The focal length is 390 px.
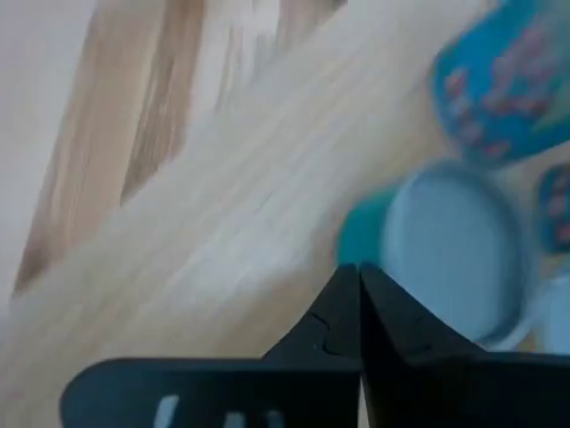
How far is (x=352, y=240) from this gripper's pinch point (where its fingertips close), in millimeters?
21

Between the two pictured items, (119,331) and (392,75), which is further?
(392,75)

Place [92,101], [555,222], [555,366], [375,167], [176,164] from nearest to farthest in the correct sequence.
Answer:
[555,366], [176,164], [375,167], [555,222], [92,101]

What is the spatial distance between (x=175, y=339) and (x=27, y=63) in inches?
8.41

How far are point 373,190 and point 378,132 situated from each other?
0.02 m

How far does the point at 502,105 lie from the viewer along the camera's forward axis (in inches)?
5.43

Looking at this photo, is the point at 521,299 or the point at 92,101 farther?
the point at 92,101

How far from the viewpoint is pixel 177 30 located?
0.879 feet

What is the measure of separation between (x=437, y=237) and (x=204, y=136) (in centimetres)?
8.3

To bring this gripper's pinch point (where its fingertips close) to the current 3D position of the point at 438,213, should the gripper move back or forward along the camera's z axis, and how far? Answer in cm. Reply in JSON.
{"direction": "forward", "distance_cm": 2.1}

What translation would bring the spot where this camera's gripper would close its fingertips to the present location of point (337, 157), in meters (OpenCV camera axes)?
(-0.001, -0.039, 0.028)

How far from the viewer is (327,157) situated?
13.4 cm

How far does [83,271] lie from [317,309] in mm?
63

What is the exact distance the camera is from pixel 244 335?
111 millimetres

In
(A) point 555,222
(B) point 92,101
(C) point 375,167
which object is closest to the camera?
(C) point 375,167

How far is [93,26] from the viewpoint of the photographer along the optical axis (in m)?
0.25

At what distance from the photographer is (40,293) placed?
0.10m

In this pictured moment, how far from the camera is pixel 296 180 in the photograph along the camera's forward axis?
129mm

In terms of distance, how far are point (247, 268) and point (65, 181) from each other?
166 millimetres

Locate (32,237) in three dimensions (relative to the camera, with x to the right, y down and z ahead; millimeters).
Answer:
(-137, 13, 222)

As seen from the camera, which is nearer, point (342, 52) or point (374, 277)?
point (374, 277)

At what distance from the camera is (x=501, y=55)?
132 mm

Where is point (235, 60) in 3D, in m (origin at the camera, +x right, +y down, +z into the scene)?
(-0.034, -0.109, 0.278)

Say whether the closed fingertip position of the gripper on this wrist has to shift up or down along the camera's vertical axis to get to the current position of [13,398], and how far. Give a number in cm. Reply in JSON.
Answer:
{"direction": "down", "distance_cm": 2.2}

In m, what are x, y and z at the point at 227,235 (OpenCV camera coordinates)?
(-0.017, 0.007, 0.116)

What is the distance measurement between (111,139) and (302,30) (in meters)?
0.16

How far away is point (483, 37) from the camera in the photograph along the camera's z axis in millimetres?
138
